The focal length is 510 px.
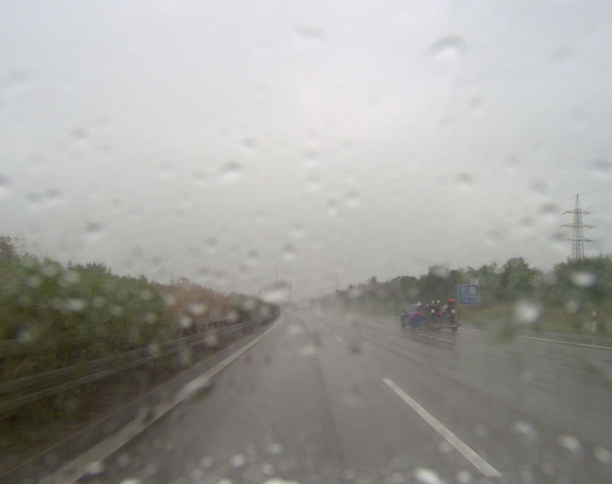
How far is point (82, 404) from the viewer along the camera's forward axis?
677cm

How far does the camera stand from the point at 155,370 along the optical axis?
10.5m

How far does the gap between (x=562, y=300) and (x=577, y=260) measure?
298cm

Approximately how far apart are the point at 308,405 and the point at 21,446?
4.02m

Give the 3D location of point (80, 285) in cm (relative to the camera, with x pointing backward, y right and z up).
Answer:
(-733, -333, -64)

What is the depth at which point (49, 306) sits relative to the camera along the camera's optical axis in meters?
6.37

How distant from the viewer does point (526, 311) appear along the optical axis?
129 ft

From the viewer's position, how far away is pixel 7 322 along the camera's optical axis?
591cm

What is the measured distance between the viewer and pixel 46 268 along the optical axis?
20.8 ft

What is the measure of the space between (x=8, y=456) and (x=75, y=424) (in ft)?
4.46

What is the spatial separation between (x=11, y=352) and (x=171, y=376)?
15.1ft

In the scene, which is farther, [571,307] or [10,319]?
[571,307]

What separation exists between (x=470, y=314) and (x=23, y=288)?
2285 cm

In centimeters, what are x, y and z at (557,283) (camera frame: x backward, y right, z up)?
(-3917, 1925, -333)

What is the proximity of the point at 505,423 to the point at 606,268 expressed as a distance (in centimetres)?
3182

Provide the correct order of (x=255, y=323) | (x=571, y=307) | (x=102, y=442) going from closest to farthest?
(x=102, y=442)
(x=255, y=323)
(x=571, y=307)

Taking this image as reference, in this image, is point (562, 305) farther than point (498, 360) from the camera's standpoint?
No

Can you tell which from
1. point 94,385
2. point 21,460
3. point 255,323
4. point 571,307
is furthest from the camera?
point 571,307

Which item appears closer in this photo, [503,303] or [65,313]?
[65,313]

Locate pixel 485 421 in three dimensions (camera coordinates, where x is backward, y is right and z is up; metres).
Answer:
(-6.35, 2.31, -2.29)

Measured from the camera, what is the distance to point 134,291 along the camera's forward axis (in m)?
9.52

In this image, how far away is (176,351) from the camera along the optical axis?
452 inches

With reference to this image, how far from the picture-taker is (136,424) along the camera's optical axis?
6.40 meters
